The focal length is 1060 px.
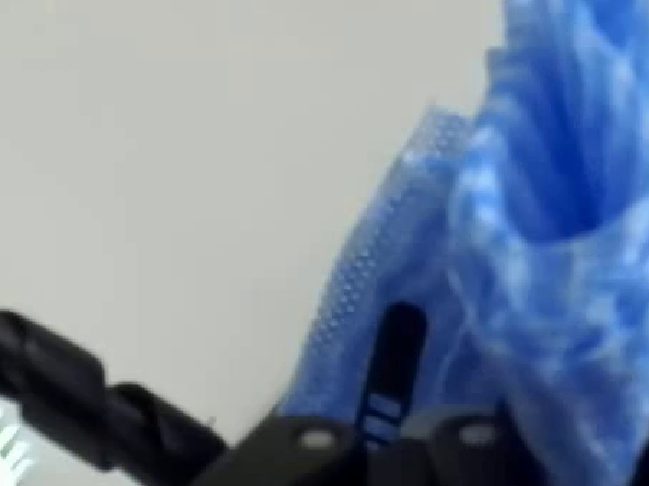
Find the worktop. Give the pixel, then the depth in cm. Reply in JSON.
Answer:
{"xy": [138, 48], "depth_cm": 30.9}

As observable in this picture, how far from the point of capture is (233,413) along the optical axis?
34.5cm

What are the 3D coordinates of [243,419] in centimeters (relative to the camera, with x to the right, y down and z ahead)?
(-2.6, 5.8, 34.6)

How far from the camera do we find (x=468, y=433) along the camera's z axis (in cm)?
12.8

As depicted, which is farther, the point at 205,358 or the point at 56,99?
the point at 205,358

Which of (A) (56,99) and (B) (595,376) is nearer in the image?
(B) (595,376)

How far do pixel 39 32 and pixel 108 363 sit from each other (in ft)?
0.343

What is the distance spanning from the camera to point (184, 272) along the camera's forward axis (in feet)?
1.082

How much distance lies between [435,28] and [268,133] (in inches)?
2.26

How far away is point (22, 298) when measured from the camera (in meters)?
0.335

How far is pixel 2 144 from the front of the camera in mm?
319

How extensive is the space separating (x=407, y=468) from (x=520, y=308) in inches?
0.87

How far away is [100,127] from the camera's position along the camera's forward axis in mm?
316

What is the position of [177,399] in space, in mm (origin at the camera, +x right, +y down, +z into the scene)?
(-47, 51, 344)

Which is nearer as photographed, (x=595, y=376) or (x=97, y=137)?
(x=595, y=376)

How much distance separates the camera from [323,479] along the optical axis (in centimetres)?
11.4

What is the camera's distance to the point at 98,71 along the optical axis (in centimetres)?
31.1
